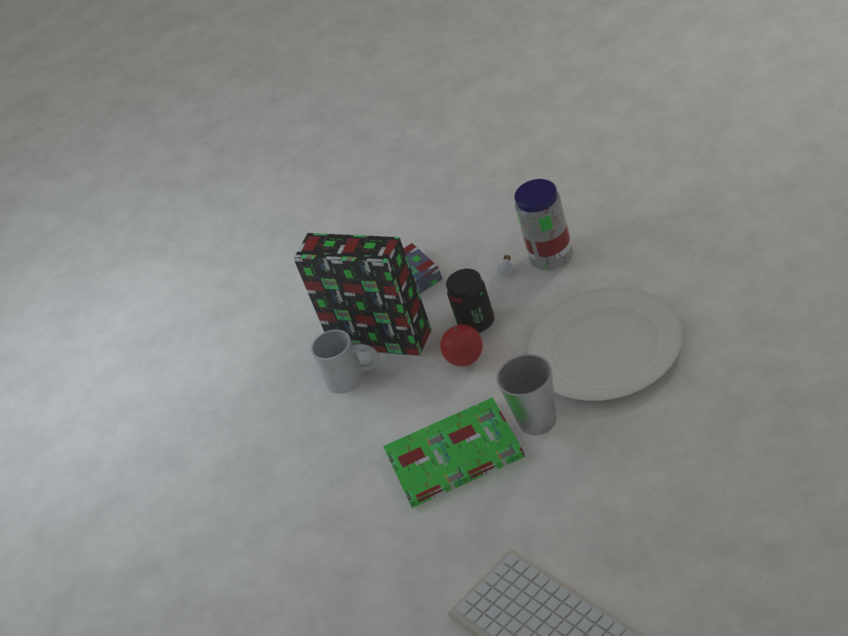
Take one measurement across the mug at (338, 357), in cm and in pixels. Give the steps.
Real size ≈ 10.1 cm
Edge pixels: (316, 337), (363, 379)
Size in pixels = √((363 - 316)² + (379 - 337)²) = 63 px
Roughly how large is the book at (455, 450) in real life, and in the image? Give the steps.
Real size ≈ 18.2 cm
Edge pixels: (397, 477), (509, 426)
Size in pixels = √((509 - 397)² + (477 - 426)²) = 123 px
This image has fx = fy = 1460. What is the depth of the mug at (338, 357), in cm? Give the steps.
Depth = focal length × real size / size in pixels = 1460 × 10.1 / 63 = 234.1 cm
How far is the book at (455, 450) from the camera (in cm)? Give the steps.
Depth = focal length × real size / size in pixels = 1460 × 18.2 / 123 = 216.0 cm
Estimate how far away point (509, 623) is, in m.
1.936
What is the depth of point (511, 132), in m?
2.724
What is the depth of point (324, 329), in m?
2.396
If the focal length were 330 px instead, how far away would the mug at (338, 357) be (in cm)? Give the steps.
Depth = focal length × real size / size in pixels = 330 × 10.1 / 63 = 52.9 cm
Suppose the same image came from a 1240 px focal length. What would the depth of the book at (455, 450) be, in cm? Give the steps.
Depth = focal length × real size / size in pixels = 1240 × 18.2 / 123 = 183.5 cm
